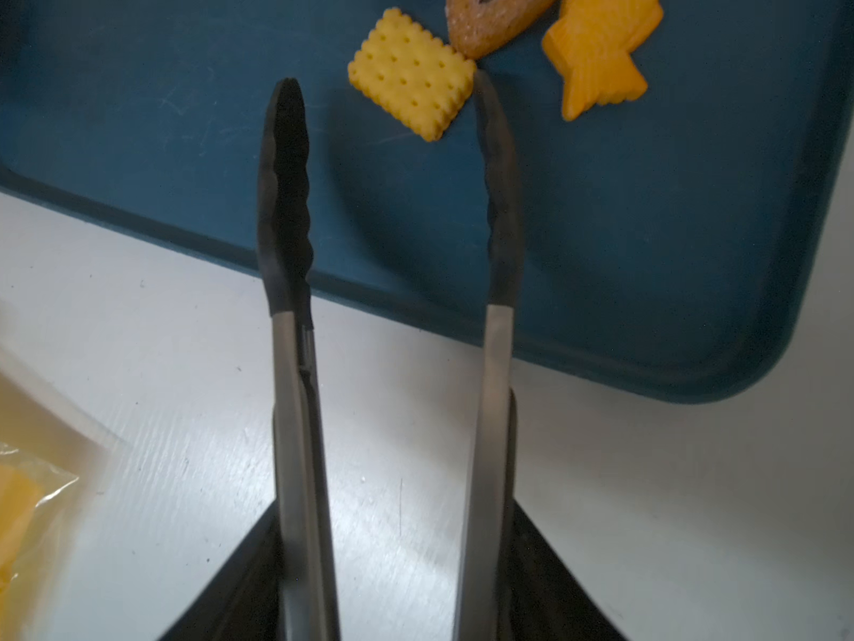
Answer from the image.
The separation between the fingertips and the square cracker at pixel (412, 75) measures 15.0 cm.
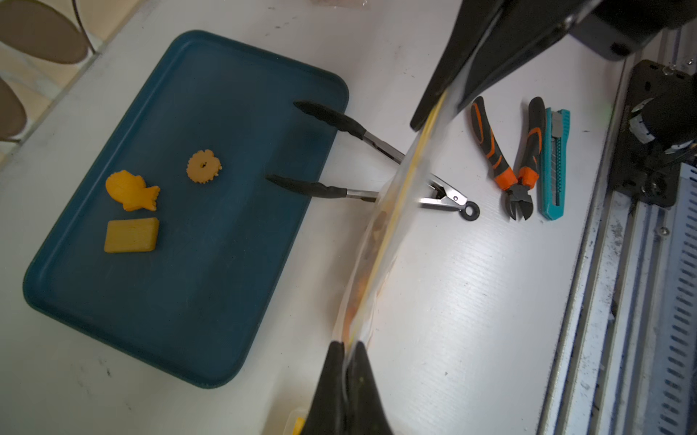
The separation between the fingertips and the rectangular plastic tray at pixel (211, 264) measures 24.3 cm.
